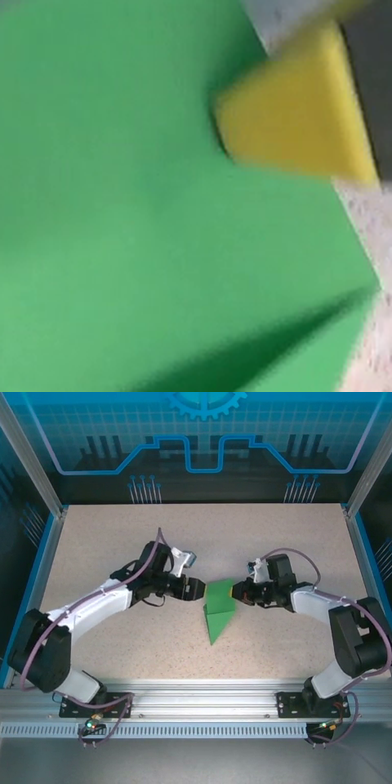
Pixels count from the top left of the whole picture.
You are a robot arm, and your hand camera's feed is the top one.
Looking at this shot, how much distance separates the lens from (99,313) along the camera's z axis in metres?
0.183

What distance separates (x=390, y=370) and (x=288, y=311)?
12.9 cm

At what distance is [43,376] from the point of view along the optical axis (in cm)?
17.9

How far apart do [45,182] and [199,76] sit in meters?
0.043

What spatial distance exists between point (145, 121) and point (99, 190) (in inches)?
0.76

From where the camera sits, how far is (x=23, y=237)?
0.175m

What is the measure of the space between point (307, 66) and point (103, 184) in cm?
5.3

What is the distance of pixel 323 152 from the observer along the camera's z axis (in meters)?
0.171

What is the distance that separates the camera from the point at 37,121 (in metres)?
0.174

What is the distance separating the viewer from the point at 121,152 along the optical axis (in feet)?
0.596

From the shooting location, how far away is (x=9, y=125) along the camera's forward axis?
17.2 centimetres

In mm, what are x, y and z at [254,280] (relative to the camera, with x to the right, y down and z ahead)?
(14, 21, 195)

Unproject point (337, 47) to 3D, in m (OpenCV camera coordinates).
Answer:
(0.029, -0.030, 0.162)

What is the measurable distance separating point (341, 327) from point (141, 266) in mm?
56

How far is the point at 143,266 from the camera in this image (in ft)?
0.609

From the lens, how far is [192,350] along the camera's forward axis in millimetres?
191

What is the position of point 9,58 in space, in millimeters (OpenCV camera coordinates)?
(-40, -29, 171)
